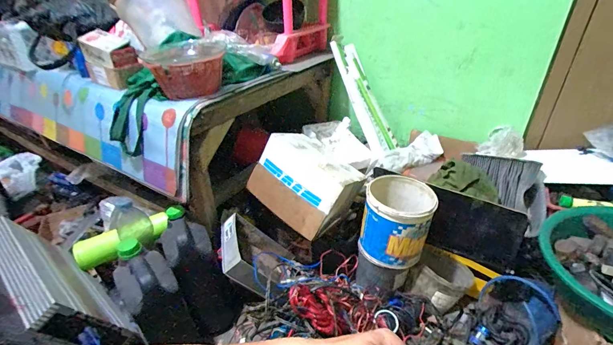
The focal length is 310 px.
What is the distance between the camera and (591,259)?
71.4 cm

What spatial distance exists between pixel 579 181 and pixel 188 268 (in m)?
1.061

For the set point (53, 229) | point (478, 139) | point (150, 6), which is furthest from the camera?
point (53, 229)

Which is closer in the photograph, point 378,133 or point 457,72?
point 457,72

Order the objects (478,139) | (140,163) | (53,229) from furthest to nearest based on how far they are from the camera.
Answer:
(53,229)
(478,139)
(140,163)

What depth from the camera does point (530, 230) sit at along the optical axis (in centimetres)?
86.6

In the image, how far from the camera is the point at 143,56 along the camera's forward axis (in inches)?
30.06

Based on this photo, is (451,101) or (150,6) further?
(451,101)

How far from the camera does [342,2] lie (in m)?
1.117

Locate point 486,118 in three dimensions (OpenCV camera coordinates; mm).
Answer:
(588, -178, 1020)

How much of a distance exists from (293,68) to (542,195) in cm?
82.8

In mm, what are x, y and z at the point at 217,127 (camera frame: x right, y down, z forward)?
(-234, -118, 816)

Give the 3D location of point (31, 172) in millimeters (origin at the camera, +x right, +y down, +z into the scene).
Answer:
(-1249, 1, 1414)

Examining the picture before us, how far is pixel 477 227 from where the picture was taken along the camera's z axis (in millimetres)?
828

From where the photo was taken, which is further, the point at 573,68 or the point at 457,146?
the point at 457,146

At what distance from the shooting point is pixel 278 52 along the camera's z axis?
1005 mm

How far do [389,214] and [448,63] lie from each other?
603 mm

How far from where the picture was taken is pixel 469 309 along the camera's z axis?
2.880ft

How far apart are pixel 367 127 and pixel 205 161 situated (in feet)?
1.997

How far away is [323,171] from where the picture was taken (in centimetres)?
84.6

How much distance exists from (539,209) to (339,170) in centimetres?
56.5

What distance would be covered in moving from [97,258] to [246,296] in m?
0.456

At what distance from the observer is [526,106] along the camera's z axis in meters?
0.964
